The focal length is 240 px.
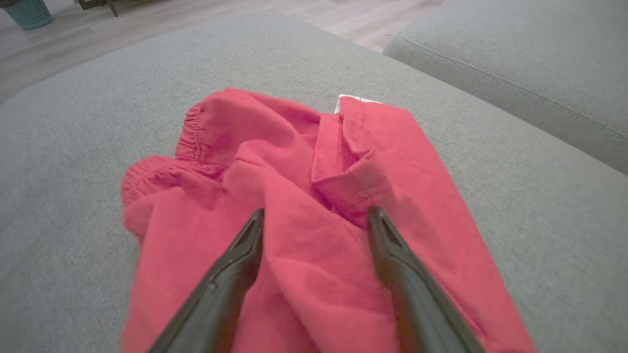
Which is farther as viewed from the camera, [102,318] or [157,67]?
[157,67]

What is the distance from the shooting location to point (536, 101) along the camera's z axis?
0.339 m

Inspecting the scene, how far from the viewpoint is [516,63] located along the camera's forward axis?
0.358 meters

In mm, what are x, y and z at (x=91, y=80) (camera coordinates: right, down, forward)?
(-278, -143, 287)

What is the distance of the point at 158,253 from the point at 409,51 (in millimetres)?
500

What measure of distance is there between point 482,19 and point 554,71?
0.570 ft

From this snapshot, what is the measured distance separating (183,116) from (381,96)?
19.4 centimetres

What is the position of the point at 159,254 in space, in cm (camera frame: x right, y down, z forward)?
(-6.2, 2.3, 9.5)

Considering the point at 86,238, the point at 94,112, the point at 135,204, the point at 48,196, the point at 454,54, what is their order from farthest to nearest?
the point at 454,54 > the point at 94,112 > the point at 48,196 > the point at 86,238 > the point at 135,204

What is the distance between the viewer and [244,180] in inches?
4.36

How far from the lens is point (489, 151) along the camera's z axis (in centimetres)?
19.9

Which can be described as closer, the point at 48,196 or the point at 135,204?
the point at 135,204

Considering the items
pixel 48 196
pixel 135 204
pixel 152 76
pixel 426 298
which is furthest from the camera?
pixel 152 76

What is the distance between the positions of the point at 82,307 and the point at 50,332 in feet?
0.077

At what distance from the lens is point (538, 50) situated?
0.364 meters

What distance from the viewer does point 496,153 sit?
0.198 metres

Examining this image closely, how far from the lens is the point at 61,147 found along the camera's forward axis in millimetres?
217

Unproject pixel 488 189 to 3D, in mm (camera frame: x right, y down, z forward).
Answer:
(125, -5, 171)

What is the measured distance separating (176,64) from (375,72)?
0.243 metres

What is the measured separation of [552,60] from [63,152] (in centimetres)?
63.3

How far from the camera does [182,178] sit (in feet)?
0.442

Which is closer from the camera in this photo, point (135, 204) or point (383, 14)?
point (135, 204)

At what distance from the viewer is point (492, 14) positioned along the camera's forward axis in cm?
43.8
